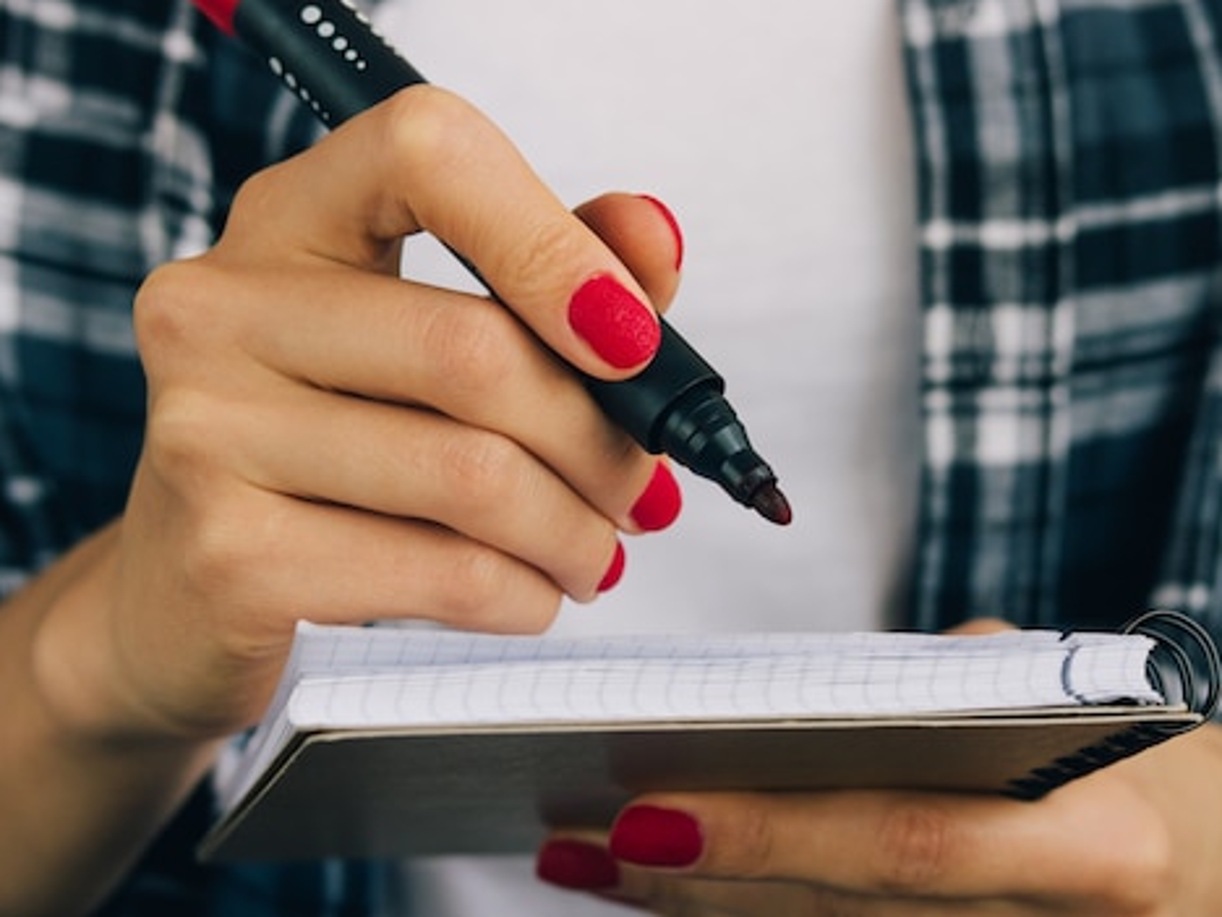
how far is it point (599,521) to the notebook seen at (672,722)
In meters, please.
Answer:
0.059 m
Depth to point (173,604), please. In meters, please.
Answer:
0.375 m
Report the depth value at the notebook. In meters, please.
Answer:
0.321 m
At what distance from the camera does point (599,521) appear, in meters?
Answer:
0.373 m
